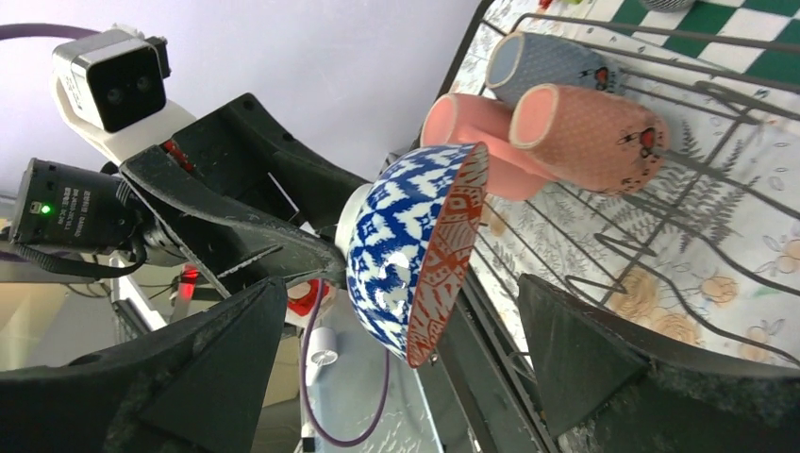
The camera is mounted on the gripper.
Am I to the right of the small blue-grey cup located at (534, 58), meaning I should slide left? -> no
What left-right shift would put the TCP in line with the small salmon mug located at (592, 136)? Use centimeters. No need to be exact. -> The off-center distance of the small salmon mug located at (592, 136) from the gripper centerline is 12 cm to the right.
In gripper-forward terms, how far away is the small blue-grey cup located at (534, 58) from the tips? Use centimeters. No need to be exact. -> The along-axis distance from the fingertips to the small blue-grey cup located at (534, 58) works out to 20 cm.
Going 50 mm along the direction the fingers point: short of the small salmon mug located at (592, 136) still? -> yes
